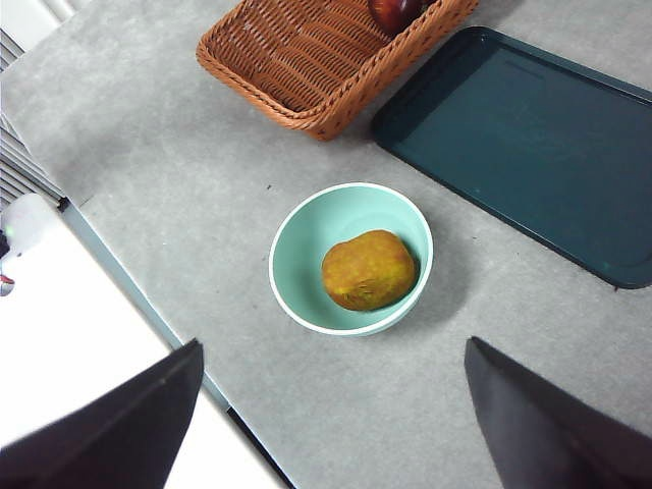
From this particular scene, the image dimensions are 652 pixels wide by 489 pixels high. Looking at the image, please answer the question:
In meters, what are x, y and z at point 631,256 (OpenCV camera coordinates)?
(0.210, 0.009, 0.327)

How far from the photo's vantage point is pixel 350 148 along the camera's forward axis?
44.0 centimetres

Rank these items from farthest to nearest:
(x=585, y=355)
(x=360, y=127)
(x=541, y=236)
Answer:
(x=360, y=127) → (x=541, y=236) → (x=585, y=355)

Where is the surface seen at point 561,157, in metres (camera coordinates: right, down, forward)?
(0.185, -0.070, 0.376)

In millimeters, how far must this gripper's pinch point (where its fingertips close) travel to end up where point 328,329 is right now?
198

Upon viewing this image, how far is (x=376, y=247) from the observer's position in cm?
33.7

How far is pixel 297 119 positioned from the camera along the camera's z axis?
1.274 ft

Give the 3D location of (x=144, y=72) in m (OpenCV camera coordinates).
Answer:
(-0.235, -0.211, 0.571)

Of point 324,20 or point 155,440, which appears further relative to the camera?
point 324,20

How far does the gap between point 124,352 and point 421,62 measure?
0.393 metres

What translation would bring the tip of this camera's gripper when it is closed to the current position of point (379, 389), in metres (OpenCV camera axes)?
(0.032, 0.077, 0.211)

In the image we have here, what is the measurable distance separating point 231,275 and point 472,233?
209 mm

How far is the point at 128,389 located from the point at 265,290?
0.302 metres

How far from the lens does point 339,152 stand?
44.1 centimetres

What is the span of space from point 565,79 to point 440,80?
10.9cm

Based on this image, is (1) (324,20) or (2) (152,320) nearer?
(2) (152,320)

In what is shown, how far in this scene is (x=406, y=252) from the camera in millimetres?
343

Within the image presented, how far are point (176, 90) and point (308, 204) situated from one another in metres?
0.287

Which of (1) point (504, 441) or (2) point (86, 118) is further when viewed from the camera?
(2) point (86, 118)

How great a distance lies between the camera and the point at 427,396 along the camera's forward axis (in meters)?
0.324

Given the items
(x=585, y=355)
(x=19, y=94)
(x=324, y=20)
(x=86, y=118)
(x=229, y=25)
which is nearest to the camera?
(x=585, y=355)

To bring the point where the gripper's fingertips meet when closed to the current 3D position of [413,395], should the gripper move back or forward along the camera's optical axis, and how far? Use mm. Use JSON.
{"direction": "forward", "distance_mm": 203}

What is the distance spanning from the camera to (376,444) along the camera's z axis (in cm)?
31.8

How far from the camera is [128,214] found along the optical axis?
471 mm

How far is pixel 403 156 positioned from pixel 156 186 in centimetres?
25.7

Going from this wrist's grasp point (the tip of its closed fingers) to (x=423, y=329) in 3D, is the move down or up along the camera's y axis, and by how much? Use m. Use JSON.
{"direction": "down", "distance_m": 0.036}

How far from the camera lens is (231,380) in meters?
0.366
